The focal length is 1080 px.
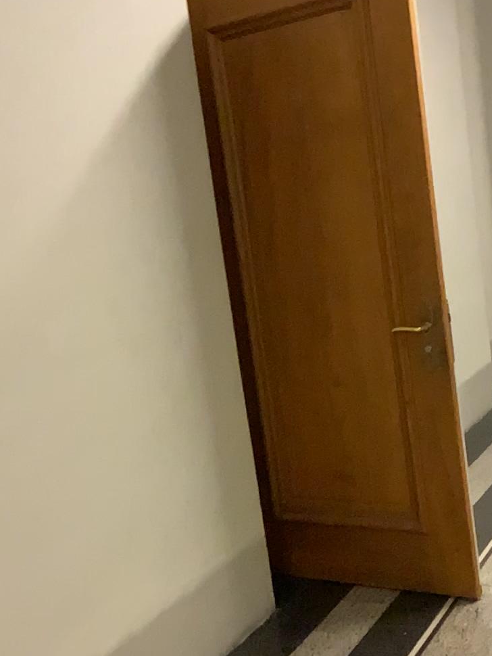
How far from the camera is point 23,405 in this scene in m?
2.85

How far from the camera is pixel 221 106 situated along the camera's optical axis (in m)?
4.15

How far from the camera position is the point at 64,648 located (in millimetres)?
2933

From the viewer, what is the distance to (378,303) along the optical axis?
3886 millimetres

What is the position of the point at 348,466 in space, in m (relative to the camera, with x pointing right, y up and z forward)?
(0.39, -0.53, 4.11)

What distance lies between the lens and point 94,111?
3.24 m

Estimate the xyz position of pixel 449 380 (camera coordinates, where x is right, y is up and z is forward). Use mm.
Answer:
(723, -186, 3799)

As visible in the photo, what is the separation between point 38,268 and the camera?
9.70 feet

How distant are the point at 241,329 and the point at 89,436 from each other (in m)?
1.28

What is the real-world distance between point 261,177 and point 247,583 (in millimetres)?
1522

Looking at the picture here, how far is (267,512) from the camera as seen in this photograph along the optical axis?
425 cm

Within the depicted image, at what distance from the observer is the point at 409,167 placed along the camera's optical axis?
374 cm

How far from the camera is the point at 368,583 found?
4.10 meters

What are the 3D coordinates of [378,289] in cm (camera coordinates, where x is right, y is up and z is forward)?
(48, 14, 387)
